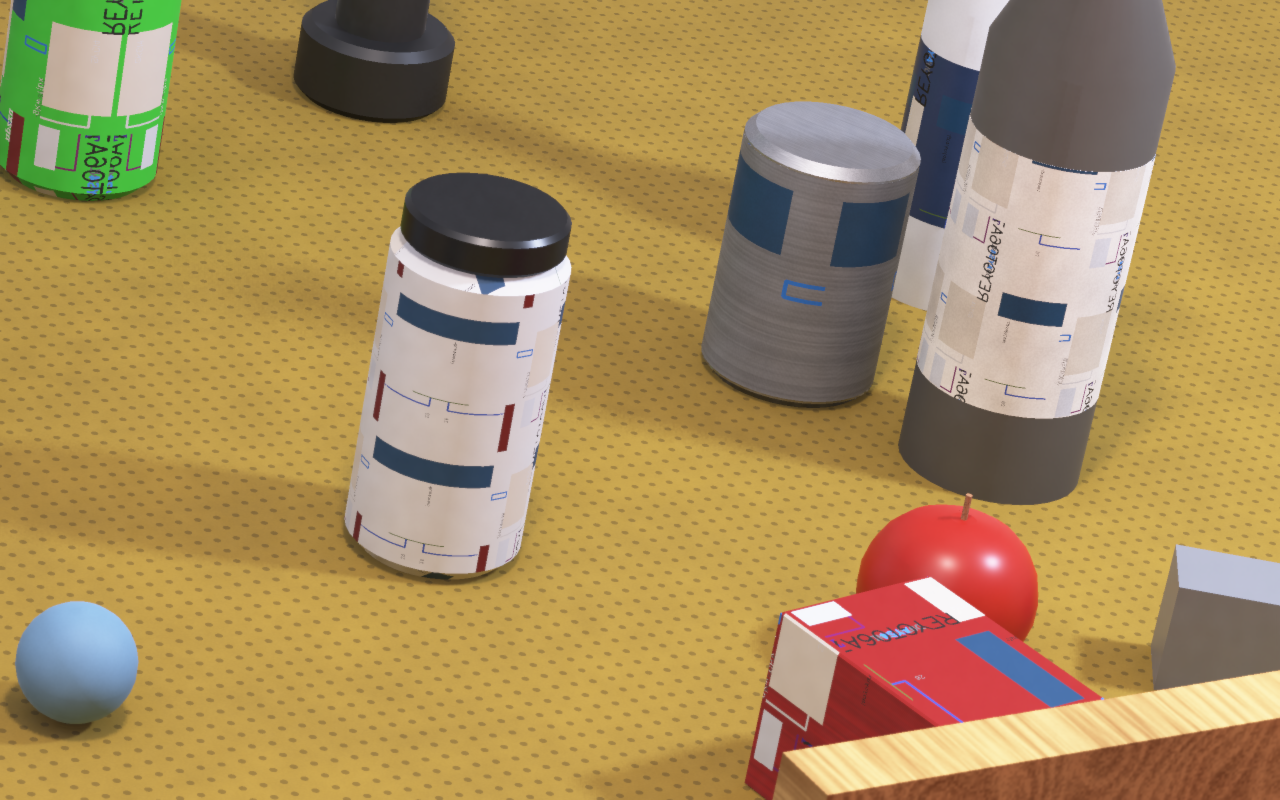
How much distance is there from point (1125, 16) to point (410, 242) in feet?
1.014

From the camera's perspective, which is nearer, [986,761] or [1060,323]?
[986,761]

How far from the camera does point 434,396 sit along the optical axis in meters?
1.880

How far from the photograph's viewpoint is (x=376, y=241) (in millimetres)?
2183

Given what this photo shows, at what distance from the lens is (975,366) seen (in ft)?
6.685

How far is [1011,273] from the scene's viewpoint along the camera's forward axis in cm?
201.7

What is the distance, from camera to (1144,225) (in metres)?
2.344

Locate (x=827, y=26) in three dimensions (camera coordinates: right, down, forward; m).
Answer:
(0.093, -0.184, 2.500)

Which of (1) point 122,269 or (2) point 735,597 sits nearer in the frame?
(2) point 735,597

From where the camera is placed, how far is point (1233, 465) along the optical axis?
2130mm

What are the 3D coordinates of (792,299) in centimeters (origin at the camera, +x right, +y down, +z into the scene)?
(6.3, -4.1, 208.2)

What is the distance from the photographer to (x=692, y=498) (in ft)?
6.616

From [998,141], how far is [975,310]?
0.072 meters

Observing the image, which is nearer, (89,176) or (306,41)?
(89,176)

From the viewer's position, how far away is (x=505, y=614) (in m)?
1.904

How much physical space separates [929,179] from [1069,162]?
0.206 metres

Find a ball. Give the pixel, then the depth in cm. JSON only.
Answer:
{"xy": [76, 662], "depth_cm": 175.3}

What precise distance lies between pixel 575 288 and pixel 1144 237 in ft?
1.000
